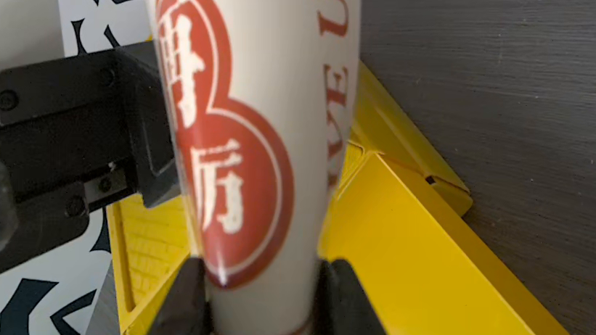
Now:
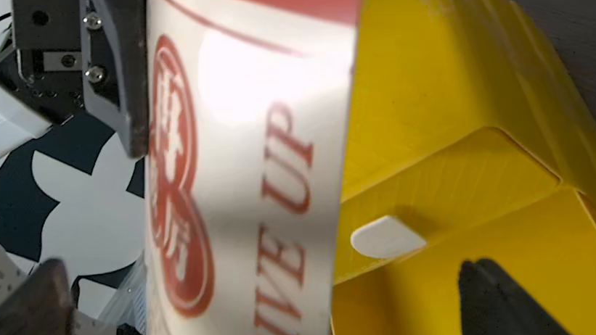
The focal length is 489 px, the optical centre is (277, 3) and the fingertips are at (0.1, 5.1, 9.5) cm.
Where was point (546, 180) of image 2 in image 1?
[356, 154]
